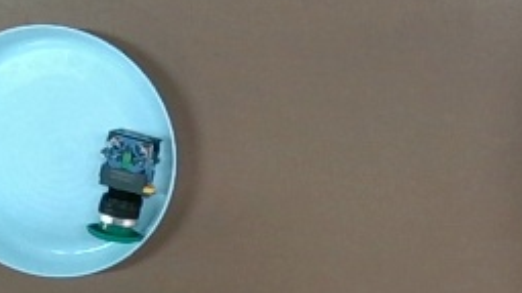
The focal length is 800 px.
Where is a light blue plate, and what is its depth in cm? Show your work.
Location: (7, 123)
Endpoints: (51, 25), (51, 277)
Apparent span = 277 - 25 = 252 px
Physical span: about 18.6 cm
Distance = focal length * physical span / apparent span = 800 * 18.6 / 252 = 59.0 cm
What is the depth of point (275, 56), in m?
0.57
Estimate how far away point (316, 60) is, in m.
0.57
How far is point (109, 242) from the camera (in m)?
0.60
